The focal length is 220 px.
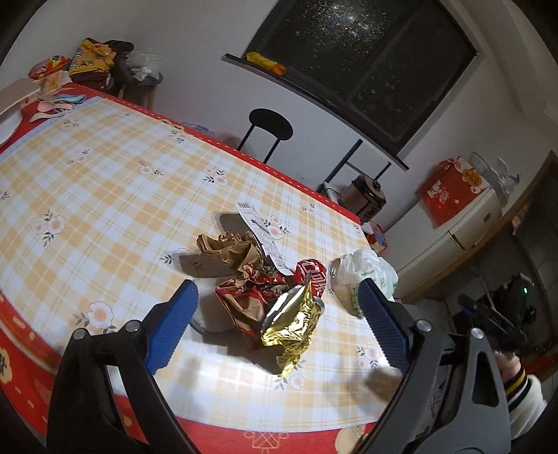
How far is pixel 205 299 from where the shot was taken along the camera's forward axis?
0.271m

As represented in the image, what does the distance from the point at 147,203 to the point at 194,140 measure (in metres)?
0.282

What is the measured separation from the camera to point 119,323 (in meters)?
0.196

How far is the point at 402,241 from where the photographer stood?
5.407 feet

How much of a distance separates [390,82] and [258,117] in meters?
1.058

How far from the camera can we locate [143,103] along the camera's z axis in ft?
3.222

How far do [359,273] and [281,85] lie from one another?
117.4cm

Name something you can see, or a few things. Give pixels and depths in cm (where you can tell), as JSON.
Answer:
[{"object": "table", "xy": [104, 182], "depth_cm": 30.3}, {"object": "crumpled red wrapper", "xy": [243, 297], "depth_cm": 24.9}, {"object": "white receipt", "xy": [262, 234]}, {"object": "gold foil wrapper", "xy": [293, 321], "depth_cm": 24.4}, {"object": "red soda can", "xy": [310, 274]}]

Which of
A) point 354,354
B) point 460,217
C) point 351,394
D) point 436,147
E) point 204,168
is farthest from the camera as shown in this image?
point 436,147

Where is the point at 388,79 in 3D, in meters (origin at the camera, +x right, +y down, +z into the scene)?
(0.795, -1.050, 1.155)

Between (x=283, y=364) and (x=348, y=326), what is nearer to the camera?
(x=283, y=364)

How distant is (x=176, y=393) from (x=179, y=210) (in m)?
0.304

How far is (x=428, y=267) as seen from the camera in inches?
58.77

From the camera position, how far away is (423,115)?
1.317 m

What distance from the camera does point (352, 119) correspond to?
1.308m

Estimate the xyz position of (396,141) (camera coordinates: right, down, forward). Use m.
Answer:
(0.982, -0.692, 1.530)

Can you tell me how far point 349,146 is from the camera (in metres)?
1.417

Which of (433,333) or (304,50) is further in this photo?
(304,50)
